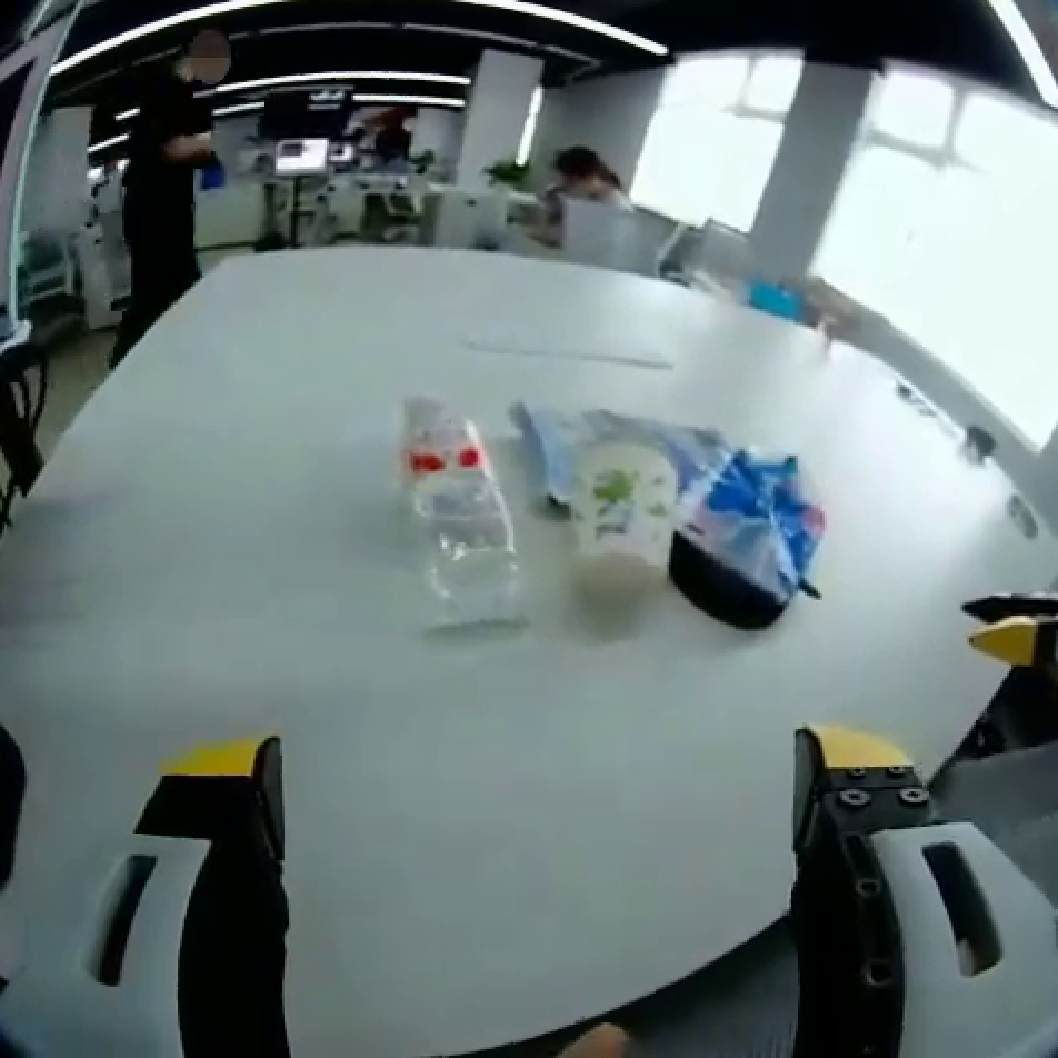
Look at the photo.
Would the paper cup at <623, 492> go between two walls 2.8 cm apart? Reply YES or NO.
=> NO
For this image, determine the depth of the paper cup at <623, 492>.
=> Approx. 25.9 cm
